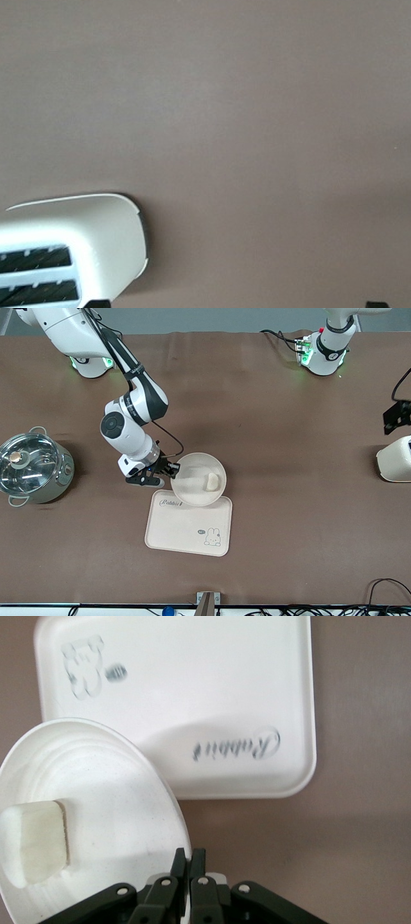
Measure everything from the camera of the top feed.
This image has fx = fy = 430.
In camera coordinates, the toaster at x=29, y=266 has a depth of 55.2 centimeters.
The point at x=302, y=83 appears at a camera distance of 58.6 centimeters.
The real-world distance between the toaster at x=29, y=266 and the point at x=228, y=227 is approximately 26.0 centimeters.
Relative to the camera, the point at x=228, y=227 sits at a depth of 62.6 centimeters.
